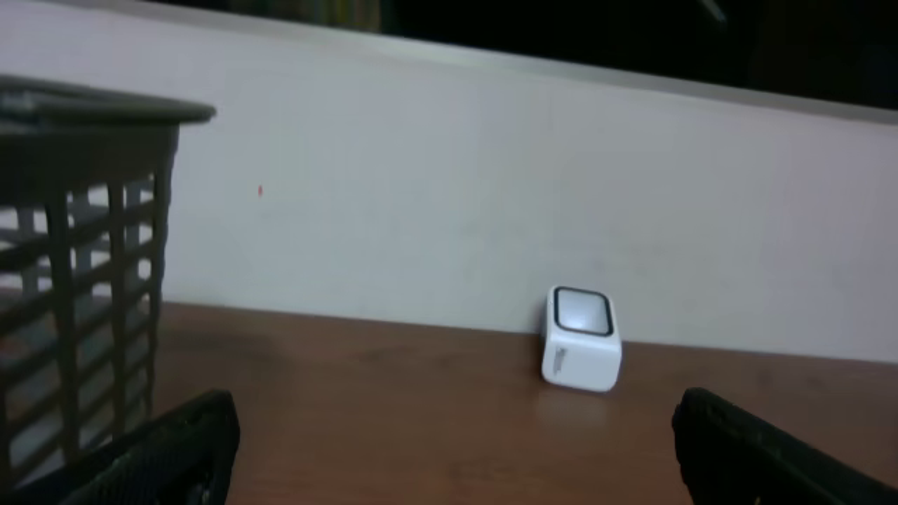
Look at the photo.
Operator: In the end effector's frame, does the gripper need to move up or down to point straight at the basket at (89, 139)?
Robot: Go up.
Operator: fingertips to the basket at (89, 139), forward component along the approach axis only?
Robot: About 4.5 in along the axis.
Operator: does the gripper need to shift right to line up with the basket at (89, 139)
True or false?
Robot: false
